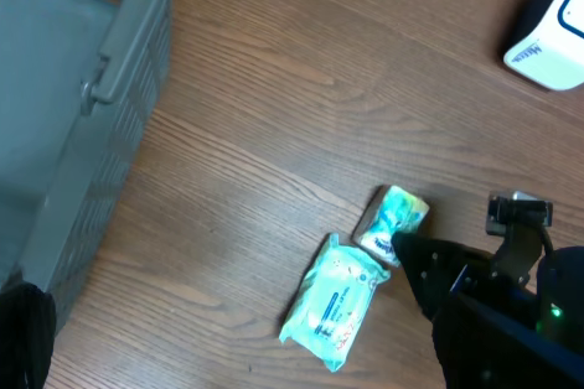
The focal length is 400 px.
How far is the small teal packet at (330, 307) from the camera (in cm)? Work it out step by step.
Real span: about 11.7 cm
Endpoints: (309, 349), (361, 250)
Span in the image = sqrt((361 - 309)^2 + (349 - 250)^2) = 112 px
Distance from the camera = focal length * real span / span in the image = 400 * 11.7 / 112 = 41.8 cm
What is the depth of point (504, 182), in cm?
47.3
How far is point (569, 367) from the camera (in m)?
0.061
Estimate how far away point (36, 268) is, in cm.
18.2
